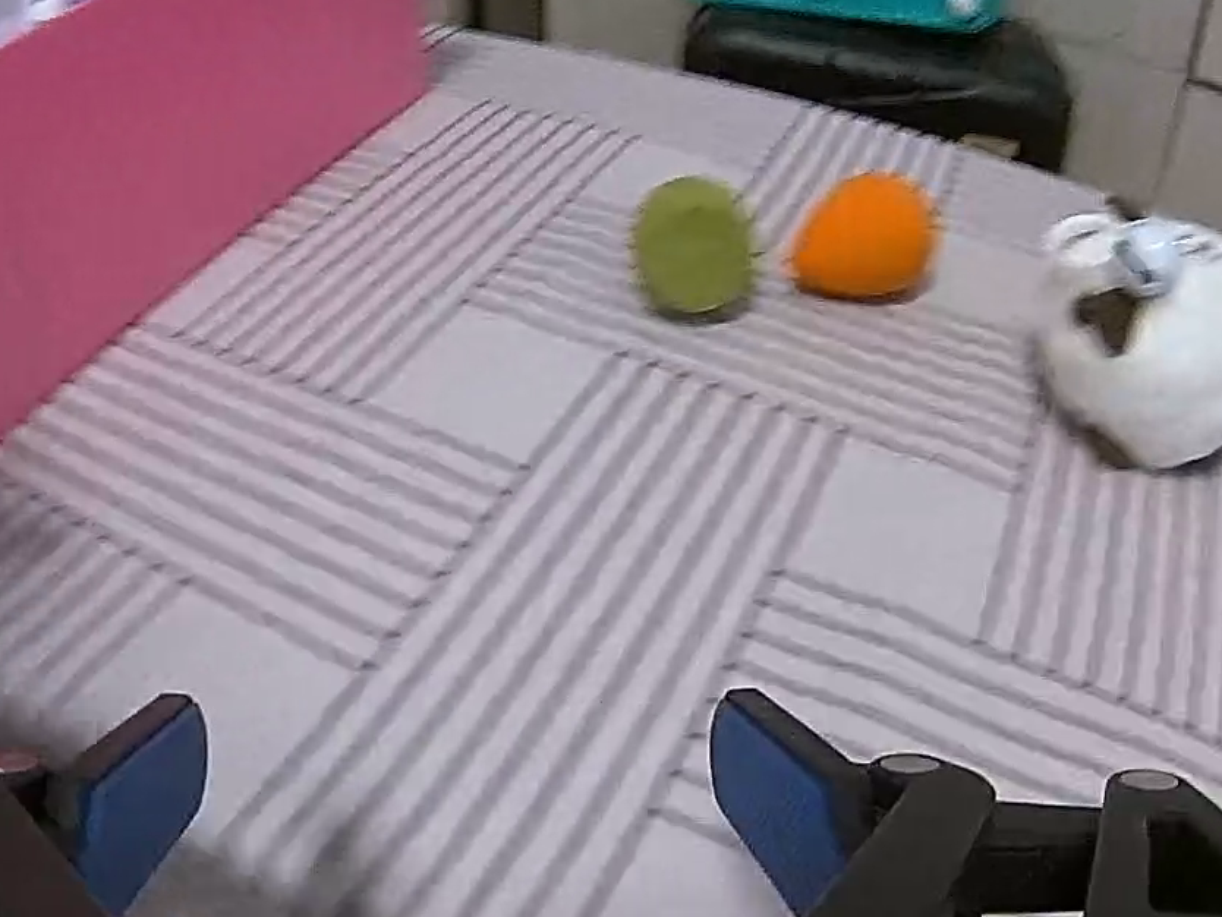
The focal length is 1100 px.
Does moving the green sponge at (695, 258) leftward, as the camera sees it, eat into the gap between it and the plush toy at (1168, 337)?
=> no
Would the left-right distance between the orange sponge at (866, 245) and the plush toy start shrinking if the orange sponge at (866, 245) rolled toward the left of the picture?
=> no
